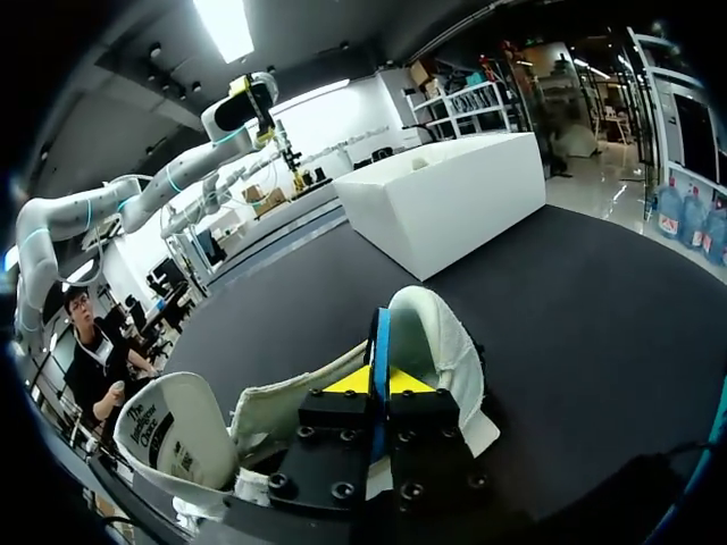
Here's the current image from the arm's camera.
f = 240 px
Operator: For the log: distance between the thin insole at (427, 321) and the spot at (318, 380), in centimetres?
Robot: approximately 8.1 centimetres
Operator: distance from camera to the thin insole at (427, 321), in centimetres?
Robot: approximately 9.5 centimetres
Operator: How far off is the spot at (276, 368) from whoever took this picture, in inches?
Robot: approximately 11.2 inches
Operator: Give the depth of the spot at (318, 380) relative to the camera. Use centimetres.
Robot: approximately 13.2 centimetres
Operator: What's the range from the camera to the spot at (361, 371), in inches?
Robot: approximately 4.2 inches
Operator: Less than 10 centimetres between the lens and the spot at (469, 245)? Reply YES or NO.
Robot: NO
